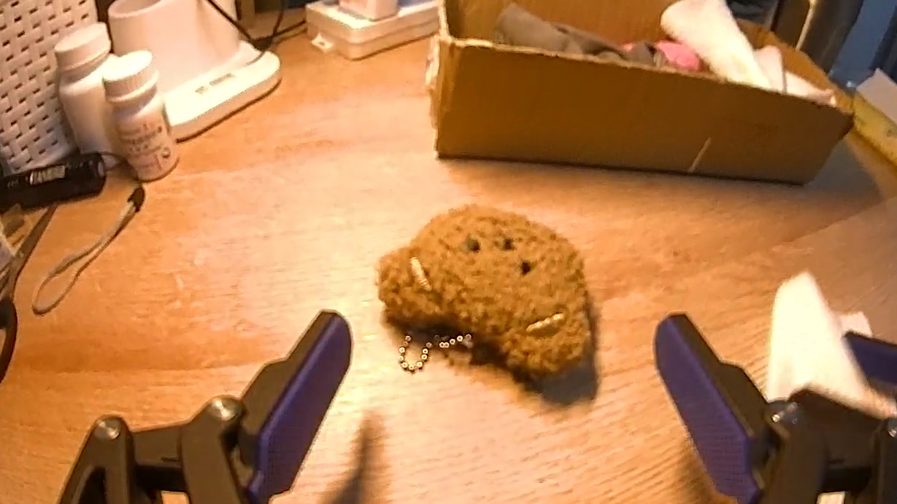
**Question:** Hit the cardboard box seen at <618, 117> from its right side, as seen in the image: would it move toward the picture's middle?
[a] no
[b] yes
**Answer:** [b]

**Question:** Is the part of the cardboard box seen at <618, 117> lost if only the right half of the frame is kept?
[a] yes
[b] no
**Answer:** [b]

